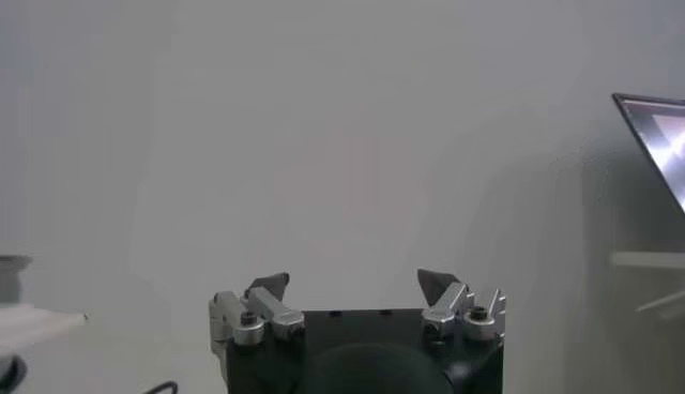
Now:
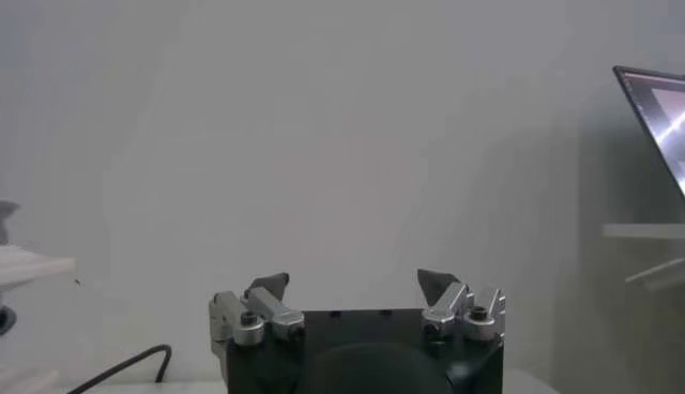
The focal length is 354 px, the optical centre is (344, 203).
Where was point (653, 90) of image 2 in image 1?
[653, 116]
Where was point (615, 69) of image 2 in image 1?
[614, 96]
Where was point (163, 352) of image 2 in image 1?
[169, 389]
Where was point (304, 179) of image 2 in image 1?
[309, 211]
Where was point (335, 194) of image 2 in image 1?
[340, 226]
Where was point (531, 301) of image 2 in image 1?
[540, 331]
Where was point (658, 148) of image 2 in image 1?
[660, 172]
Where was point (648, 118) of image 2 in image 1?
[649, 143]
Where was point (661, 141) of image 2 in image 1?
[663, 166]
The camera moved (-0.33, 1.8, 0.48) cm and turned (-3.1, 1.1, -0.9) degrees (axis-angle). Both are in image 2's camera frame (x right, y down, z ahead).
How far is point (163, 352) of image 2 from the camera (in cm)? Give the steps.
Match in image 1: (169, 389)
Lens distortion: small
Without the rotation = (169, 389) rotated by (3.1, -1.1, 0.9) degrees = (162, 364)
Parallax in y = 364 − 352 = 12 px
Pixels from centre = 364 − 203 = 161 px
Depth = (focal length × move down − pixels from centre × move ahead) / parallax = (354 × 1.8 − 161 × 0.48) / 12 = (637.2 − 77.28) / 12 = 559.92 / 12 = 46.7 cm
